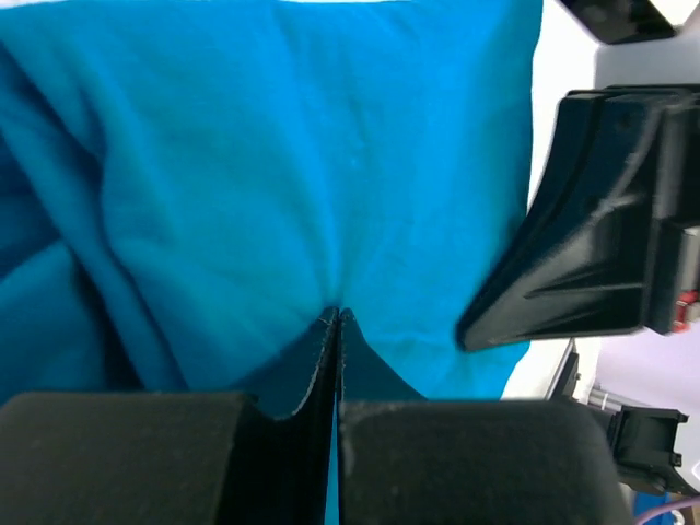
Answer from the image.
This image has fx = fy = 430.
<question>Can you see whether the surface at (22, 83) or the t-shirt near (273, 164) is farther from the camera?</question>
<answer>the t-shirt near (273, 164)</answer>
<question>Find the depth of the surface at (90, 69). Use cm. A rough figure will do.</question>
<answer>9 centimetres</answer>
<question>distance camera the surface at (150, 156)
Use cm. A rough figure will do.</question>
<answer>10 centimetres</answer>
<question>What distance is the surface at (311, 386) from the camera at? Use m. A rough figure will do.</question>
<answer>0.08 metres</answer>
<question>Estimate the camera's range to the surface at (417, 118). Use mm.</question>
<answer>164 millimetres</answer>
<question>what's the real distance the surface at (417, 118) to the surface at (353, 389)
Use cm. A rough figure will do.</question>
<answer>12 centimetres</answer>
